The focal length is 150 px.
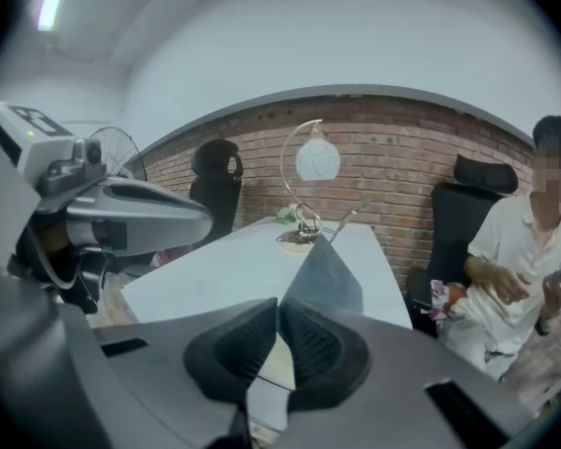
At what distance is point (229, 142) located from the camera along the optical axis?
0.596 metres

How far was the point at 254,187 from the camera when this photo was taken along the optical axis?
0.931 metres

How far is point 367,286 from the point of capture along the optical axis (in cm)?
29.1

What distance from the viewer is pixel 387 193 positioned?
65.5 centimetres

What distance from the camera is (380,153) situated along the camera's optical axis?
0.619 m

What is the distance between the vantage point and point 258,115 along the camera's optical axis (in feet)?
2.604

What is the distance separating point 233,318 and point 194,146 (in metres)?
1.363

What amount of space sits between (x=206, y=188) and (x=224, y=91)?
0.690 meters

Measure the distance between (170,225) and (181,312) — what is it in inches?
9.48

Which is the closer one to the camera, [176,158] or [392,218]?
[392,218]

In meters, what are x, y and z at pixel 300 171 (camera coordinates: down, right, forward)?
(-0.151, 0.057, 0.408)

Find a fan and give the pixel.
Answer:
(115, 152)

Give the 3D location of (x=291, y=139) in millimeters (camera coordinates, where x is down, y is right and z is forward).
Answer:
(-475, 61, 768)

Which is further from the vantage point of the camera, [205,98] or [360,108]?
[205,98]

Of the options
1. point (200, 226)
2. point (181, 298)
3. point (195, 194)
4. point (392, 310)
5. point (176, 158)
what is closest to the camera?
point (200, 226)

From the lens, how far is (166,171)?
4.105 ft

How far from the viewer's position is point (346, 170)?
709 mm

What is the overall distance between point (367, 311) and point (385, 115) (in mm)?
868
